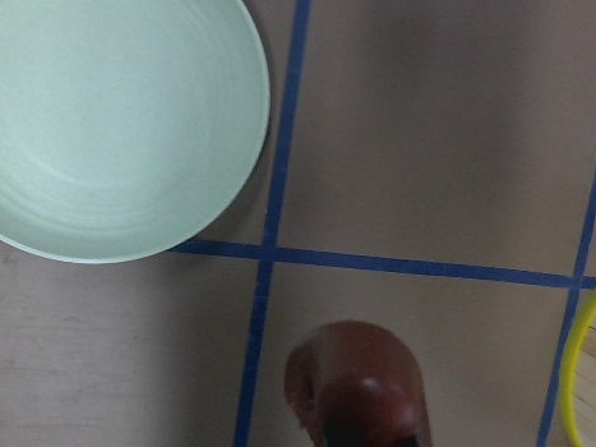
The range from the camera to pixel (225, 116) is 37.6cm.
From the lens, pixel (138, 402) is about 40.3cm away.
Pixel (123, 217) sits 37.6cm from the camera.
